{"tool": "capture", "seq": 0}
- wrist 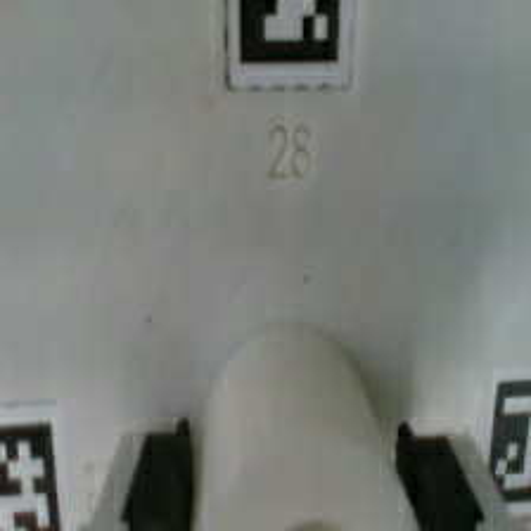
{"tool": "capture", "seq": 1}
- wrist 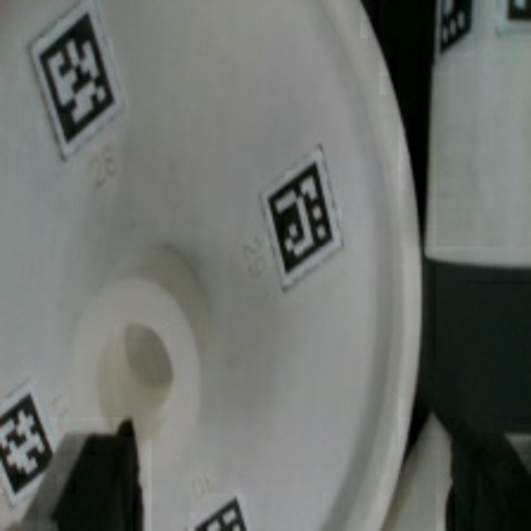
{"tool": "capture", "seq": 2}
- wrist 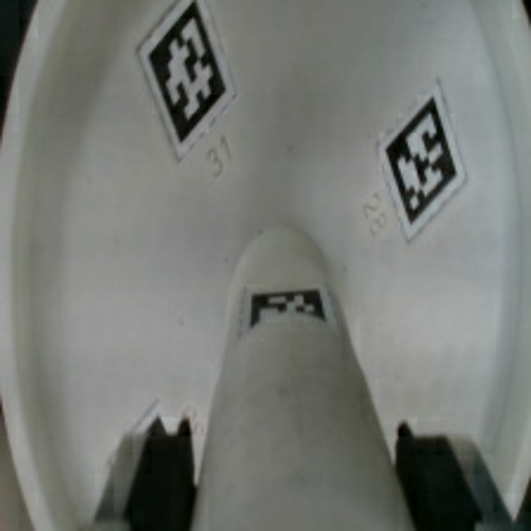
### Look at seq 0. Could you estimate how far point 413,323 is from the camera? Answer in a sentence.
Point 413,323 sits 91 mm from the camera.

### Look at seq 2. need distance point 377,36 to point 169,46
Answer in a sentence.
The estimated distance from point 169,46 to point 377,36 is 76 mm.

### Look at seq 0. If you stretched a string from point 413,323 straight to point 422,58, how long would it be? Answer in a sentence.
The direct distance between point 413,323 and point 422,58 works out to 35 mm.

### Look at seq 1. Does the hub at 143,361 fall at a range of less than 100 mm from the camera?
no

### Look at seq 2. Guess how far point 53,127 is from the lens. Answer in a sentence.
Along the camera's viewing axis, point 53,127 is 134 mm out.

